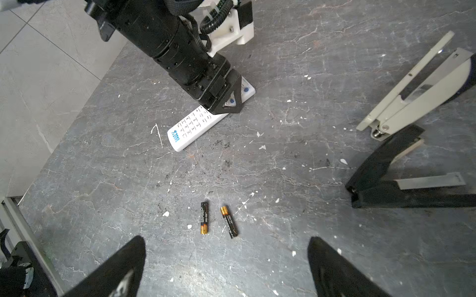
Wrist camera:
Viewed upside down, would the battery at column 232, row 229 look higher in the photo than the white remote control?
Yes.
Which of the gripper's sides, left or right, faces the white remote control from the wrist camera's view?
Left.
